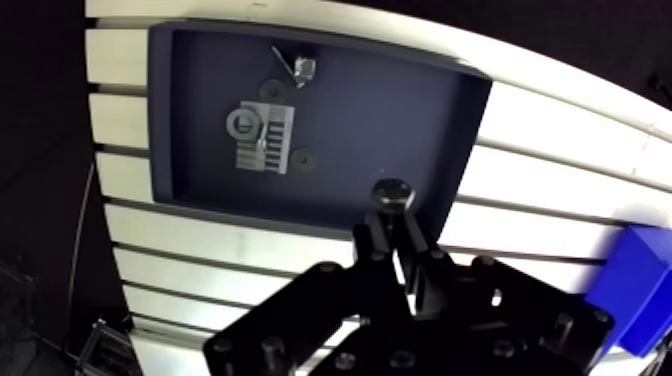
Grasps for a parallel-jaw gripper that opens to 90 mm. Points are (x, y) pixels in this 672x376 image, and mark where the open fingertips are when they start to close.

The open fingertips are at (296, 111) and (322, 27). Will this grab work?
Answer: No

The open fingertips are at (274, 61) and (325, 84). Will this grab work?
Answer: Yes

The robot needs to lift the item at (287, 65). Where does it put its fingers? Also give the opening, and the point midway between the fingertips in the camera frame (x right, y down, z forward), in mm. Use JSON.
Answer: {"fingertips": [[263, 50], [341, 84]], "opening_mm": 53, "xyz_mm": [-12, -77, 227]}

